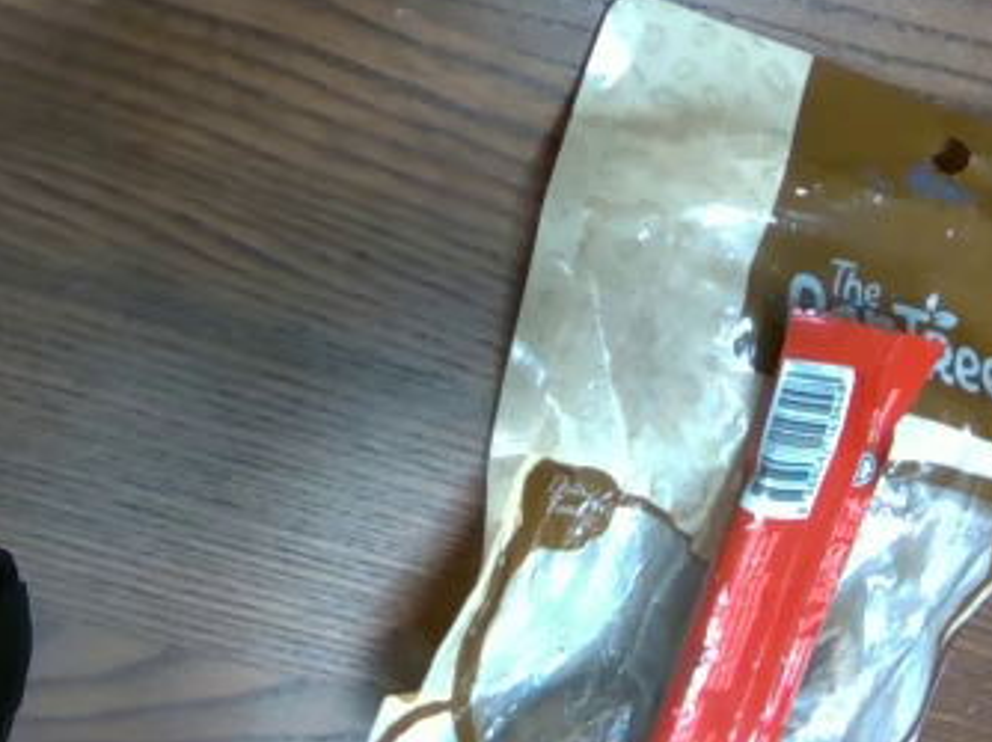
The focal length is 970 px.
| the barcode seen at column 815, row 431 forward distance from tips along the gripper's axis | 8.3 cm |
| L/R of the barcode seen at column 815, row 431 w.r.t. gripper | right |
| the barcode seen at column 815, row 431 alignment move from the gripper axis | 5.8 cm to the right and 4.0 cm down |
